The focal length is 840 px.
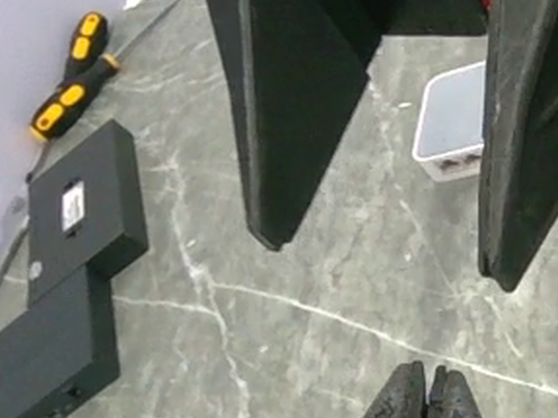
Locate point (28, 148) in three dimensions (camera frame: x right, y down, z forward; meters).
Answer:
(-0.231, -0.055, 0.880)

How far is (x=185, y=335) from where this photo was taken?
0.58 meters

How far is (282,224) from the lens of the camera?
0.23 metres

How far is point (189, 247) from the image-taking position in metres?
0.64

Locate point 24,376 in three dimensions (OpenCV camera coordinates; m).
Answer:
(-0.174, 0.119, 0.632)

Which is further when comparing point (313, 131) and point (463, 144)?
point (463, 144)

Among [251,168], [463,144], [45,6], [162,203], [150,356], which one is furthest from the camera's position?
[45,6]

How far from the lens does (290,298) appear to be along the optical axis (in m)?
0.54

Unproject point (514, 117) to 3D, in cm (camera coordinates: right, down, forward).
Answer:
(4.9, -2.0, 17.3)

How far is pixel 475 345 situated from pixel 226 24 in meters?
0.26

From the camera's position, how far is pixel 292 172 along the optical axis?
0.23 meters

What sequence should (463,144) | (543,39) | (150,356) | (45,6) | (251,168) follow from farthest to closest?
(45,6) > (150,356) > (463,144) > (251,168) > (543,39)

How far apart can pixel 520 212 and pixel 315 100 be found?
7.8cm

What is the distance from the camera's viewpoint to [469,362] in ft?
1.38

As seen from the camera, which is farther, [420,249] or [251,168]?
[420,249]

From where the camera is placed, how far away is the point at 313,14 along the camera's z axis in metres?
0.24

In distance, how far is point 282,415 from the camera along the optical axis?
1.593ft

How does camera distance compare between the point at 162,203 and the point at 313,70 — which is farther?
the point at 162,203

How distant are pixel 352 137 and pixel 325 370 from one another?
0.18m

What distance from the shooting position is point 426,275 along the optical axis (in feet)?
1.55

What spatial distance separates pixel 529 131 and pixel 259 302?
1.284 ft

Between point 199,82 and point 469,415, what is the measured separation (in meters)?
0.68

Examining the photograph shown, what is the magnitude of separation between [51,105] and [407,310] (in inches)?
20.08
